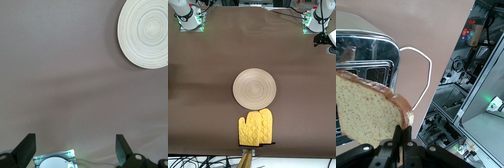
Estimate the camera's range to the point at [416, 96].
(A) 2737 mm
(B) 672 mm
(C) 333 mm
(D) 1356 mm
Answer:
B
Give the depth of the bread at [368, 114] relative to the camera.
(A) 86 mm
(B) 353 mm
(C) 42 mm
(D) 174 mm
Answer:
D
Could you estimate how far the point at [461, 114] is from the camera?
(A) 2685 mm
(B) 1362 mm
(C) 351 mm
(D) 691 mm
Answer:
B
